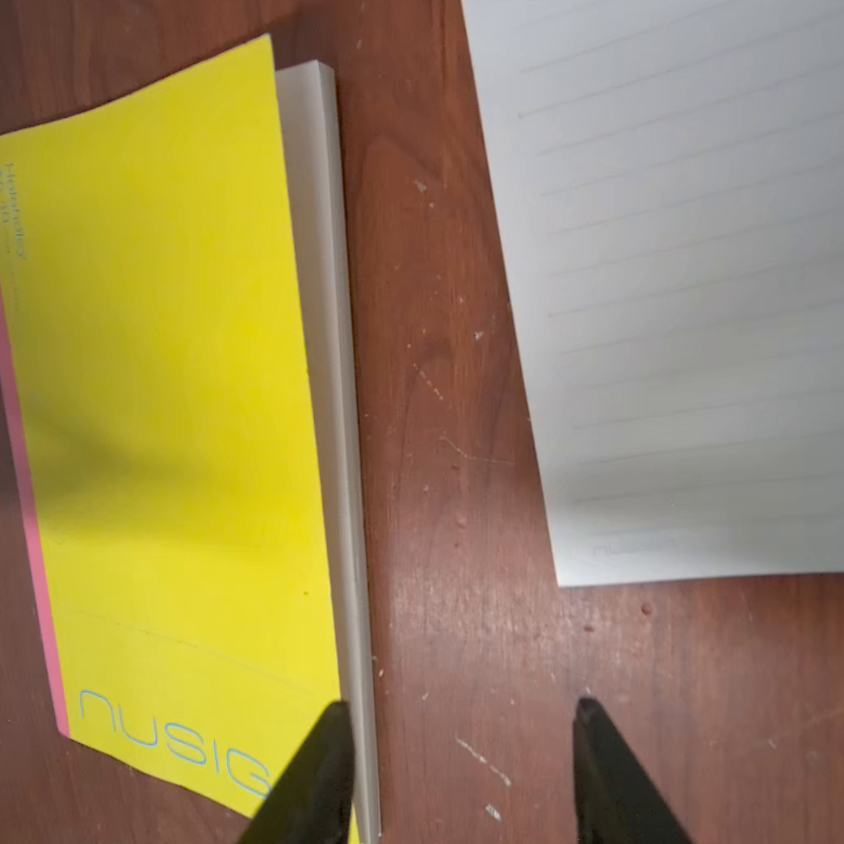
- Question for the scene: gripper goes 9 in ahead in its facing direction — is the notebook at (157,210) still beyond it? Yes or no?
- no
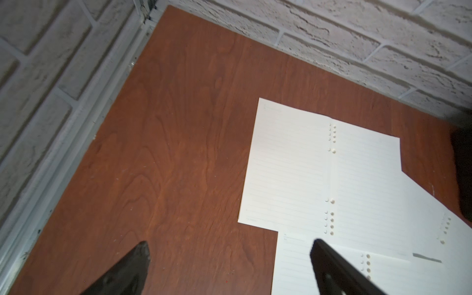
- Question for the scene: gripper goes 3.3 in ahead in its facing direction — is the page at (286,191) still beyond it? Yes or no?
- yes
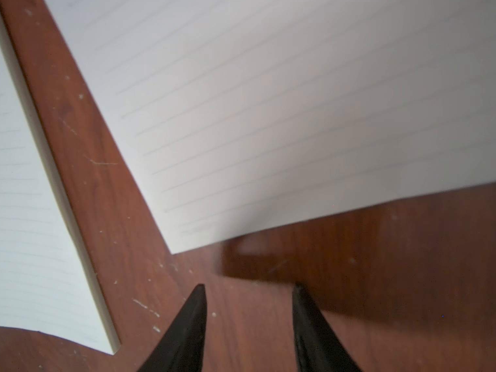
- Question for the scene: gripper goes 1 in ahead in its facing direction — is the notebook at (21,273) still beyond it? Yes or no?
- yes
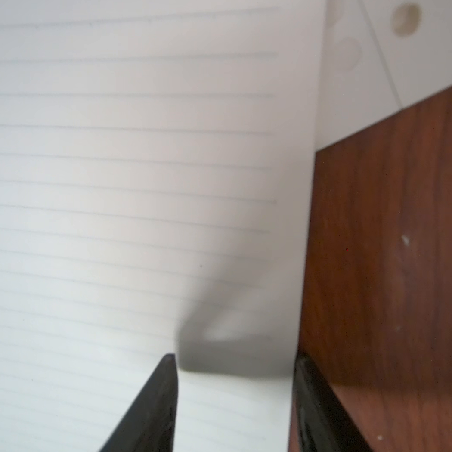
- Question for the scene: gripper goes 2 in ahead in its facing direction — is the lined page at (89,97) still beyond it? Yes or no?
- no
